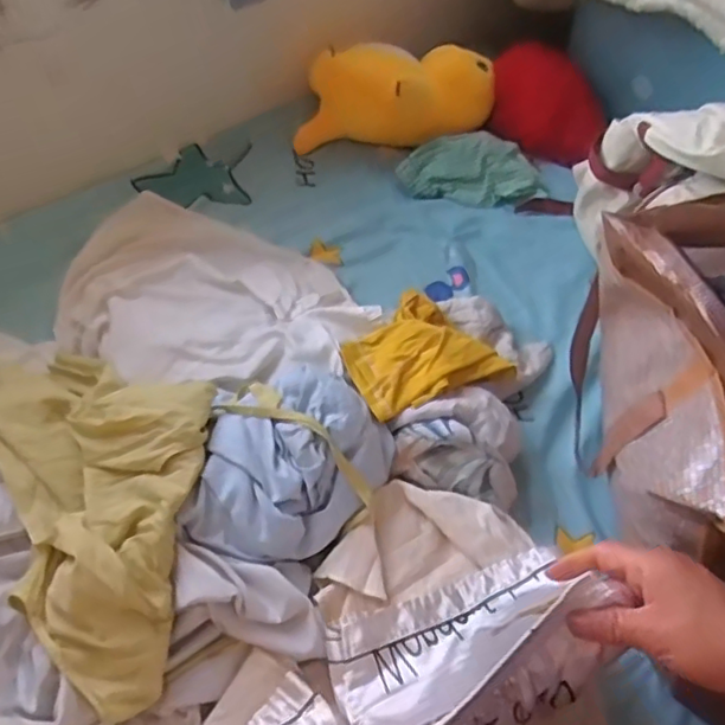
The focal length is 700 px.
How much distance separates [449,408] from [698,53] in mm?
736

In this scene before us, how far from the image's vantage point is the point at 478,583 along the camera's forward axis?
0.751 m

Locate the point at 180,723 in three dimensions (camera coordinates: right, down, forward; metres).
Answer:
(-0.186, 0.369, 0.719)

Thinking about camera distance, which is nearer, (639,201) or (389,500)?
(389,500)

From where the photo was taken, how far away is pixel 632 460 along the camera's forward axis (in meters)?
0.678

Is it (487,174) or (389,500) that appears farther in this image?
(487,174)

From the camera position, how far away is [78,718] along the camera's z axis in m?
0.664

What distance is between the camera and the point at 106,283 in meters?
1.046

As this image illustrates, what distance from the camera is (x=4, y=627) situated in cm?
73.4

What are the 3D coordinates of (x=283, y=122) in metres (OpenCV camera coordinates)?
(-0.149, -0.453, 1.329)

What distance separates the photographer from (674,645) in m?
0.375

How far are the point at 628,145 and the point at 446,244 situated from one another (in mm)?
304

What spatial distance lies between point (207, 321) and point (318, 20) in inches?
26.75

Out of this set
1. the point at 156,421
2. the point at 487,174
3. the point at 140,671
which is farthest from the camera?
the point at 487,174

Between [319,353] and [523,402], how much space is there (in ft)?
0.960

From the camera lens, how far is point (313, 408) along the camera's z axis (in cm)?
81.3

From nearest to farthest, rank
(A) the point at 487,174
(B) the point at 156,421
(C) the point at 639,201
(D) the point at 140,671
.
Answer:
(D) the point at 140,671
(B) the point at 156,421
(C) the point at 639,201
(A) the point at 487,174

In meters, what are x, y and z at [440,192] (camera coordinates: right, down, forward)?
(0.133, -0.291, 1.207)

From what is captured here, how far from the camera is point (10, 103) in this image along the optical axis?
40.35 inches

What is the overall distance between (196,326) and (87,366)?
0.510ft

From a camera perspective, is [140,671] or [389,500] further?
[389,500]

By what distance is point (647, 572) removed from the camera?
39.9cm

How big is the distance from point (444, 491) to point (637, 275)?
1.055ft
